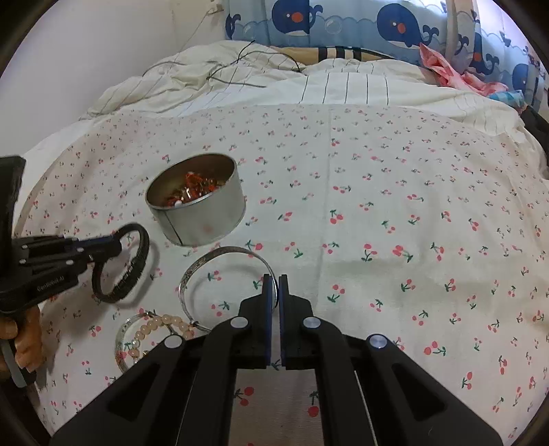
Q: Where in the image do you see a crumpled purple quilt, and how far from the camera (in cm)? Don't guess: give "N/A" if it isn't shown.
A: N/A
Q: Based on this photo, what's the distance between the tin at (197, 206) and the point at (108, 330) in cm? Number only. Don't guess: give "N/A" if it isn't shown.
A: 15.1
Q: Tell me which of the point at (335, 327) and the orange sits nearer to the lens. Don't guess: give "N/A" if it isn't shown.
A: N/A
